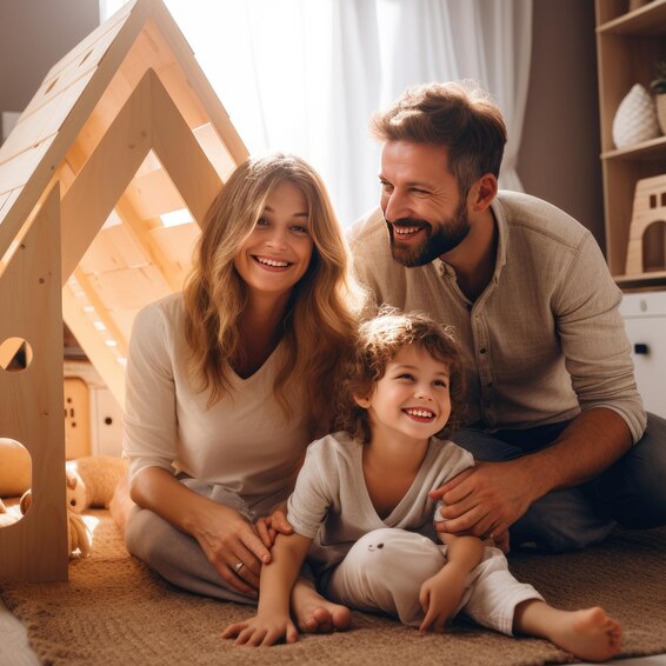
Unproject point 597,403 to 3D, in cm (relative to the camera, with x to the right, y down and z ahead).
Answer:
(45, 12, 158)

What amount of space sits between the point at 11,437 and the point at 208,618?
428mm

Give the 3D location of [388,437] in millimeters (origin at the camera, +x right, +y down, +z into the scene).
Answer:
(79, 147, 1304)

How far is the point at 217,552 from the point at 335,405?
0.28 meters

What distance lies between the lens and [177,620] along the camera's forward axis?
1208mm

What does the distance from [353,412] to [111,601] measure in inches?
17.1

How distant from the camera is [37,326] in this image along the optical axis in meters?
1.42

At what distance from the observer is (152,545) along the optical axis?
54.7 inches

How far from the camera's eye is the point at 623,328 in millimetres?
1601

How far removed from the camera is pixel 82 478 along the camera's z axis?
6.93ft

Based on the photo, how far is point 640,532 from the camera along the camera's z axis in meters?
1.75

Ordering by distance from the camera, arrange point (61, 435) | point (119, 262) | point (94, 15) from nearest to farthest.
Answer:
point (61, 435), point (119, 262), point (94, 15)

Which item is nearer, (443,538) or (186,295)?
(443,538)

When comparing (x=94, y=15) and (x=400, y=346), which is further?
(x=94, y=15)

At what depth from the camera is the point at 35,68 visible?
101 inches

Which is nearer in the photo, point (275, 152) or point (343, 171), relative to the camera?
point (275, 152)

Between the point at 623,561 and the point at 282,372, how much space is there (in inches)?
25.4

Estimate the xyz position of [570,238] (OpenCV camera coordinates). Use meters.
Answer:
(0.41, -0.16, 1.60)

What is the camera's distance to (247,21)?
2.70m

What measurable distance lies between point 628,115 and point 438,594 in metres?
2.25

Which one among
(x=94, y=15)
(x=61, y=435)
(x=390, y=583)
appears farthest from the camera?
(x=94, y=15)

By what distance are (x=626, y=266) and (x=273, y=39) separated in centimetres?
135

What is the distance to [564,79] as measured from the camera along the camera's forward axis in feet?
10.8
